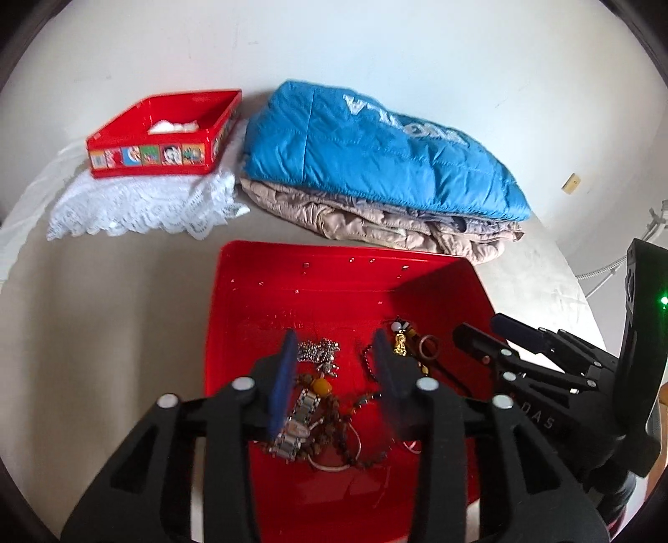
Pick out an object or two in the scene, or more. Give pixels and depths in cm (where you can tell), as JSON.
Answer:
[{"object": "silver chain", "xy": [319, 351]}, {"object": "white lace cloth", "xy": [137, 205]}, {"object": "small red box", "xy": [167, 134], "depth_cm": 24.2}, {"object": "big red tray", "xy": [317, 284], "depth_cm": 25.5}, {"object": "black cord", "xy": [427, 346]}, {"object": "watch", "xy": [302, 412], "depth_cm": 17.8}]

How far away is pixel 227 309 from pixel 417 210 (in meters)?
0.29

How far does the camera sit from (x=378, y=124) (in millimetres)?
314

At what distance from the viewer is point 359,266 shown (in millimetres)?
245

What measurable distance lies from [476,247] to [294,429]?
0.36 m

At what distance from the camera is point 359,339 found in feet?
0.80

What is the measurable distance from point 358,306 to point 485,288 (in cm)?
21.6

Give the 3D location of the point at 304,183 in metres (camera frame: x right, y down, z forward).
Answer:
(-0.037, -0.109, 0.291)

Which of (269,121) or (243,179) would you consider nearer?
(269,121)

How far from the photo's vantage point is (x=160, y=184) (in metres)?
0.26

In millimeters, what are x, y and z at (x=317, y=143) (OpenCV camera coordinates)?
(-21, -155, 275)

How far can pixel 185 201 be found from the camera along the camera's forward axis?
0.871ft

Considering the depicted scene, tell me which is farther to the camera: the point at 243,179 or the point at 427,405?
the point at 243,179

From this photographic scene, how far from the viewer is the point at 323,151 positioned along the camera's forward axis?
0.28 metres

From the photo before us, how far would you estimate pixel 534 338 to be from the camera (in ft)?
0.50

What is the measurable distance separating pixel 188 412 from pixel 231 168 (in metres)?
0.30

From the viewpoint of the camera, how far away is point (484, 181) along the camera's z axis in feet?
1.07

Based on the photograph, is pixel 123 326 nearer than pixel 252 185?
Yes
